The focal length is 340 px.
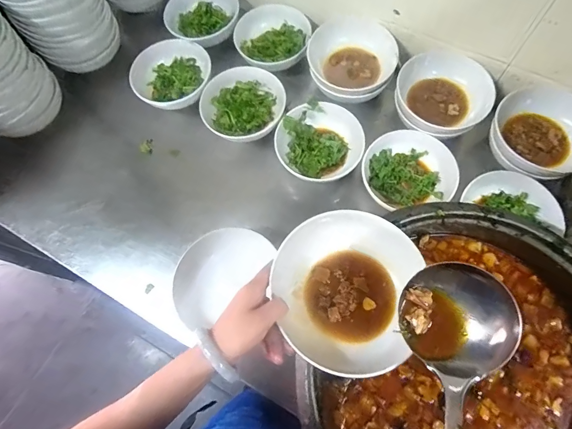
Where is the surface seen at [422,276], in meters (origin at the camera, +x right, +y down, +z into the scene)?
(0.145, 0.066, 0.355)

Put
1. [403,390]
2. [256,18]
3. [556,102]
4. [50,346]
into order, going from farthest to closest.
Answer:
[50,346] > [256,18] > [556,102] > [403,390]

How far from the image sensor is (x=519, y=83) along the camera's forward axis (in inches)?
27.19

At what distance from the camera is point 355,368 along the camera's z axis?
0.38m

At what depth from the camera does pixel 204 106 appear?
0.77m

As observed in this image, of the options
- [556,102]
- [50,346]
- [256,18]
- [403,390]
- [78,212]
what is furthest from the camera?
[50,346]

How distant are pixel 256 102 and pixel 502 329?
62.8cm

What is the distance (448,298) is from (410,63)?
53.2cm

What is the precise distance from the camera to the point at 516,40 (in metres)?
0.62

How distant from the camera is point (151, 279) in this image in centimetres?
68.4

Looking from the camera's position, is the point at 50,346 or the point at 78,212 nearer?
the point at 78,212

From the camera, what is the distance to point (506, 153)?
25.39 inches

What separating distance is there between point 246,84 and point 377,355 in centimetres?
62.7

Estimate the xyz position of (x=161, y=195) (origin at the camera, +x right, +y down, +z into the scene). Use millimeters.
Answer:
(-272, -42, 761)

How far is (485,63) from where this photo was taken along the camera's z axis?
2.266ft

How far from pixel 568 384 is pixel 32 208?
1008mm

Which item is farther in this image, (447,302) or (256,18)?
(256,18)

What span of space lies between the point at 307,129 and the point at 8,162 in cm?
70.8

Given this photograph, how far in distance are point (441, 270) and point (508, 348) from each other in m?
0.09

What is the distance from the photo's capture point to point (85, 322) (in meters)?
1.49

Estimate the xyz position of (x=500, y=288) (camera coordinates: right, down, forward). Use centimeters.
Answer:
(20.2, 7.0, 31.4)

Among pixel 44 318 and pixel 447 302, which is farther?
pixel 44 318

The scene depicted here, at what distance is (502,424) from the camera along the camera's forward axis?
1.472 feet
